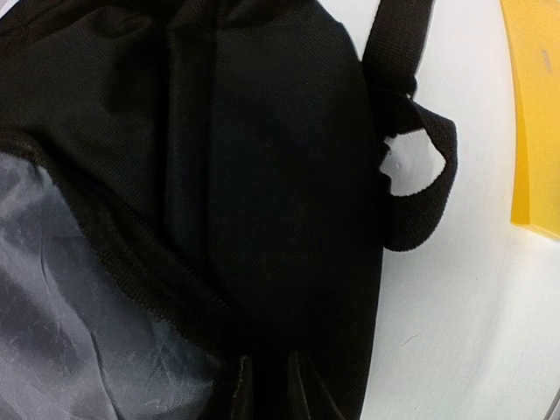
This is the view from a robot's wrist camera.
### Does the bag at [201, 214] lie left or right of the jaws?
Left

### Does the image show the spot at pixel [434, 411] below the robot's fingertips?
Yes

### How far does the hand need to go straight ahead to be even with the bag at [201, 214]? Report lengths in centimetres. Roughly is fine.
4 cm

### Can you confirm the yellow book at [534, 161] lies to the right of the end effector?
Yes

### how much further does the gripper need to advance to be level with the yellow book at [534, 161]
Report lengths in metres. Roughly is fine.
0.05 m

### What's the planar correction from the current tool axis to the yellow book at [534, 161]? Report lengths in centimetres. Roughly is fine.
Right by 13 cm and up by 6 cm

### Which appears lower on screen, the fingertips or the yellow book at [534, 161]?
The fingertips

